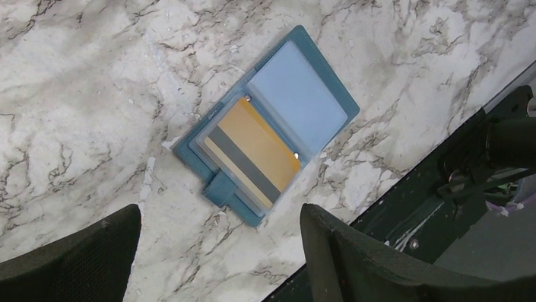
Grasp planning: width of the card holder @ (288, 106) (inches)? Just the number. 3.9
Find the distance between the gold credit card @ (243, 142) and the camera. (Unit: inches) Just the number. 10.9
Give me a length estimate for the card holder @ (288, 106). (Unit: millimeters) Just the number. 165
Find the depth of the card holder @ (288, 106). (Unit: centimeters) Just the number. 29.6
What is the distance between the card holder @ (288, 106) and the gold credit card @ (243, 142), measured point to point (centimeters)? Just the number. 5.6
